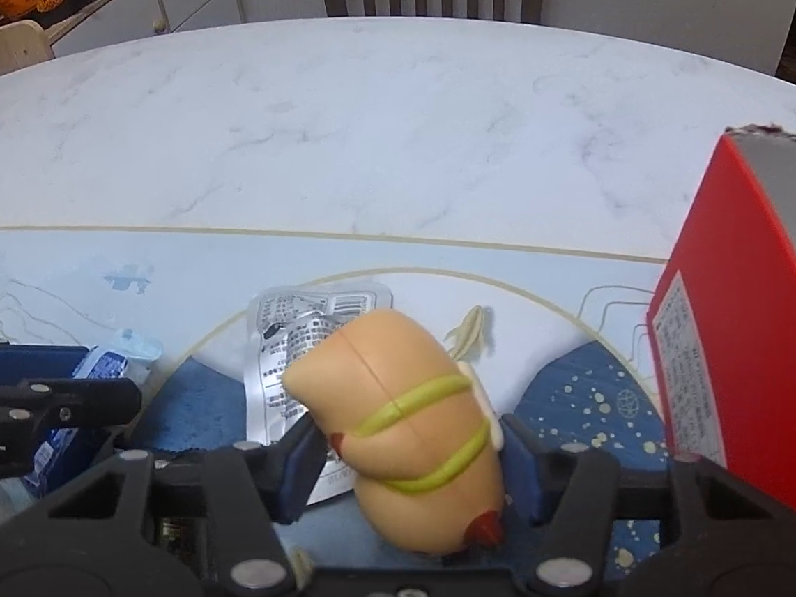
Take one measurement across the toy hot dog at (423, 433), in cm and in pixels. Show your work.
True span ≈ 3.4 cm
Edge pixels: (358, 474), (478, 400)
Span in pixels = √((478 − 358)² + (474 − 400)²) = 141 px
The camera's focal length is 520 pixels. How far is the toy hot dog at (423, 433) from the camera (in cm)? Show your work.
Distance = focal length × true span / span in pixels = 520 × 3.4 / 141 = 12.5 cm
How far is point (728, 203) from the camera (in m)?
0.149
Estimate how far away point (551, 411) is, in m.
0.207
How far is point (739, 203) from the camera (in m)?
0.141
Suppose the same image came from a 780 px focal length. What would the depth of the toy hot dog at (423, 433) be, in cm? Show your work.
Distance = focal length × true span / span in pixels = 780 × 3.4 / 141 = 18.8 cm
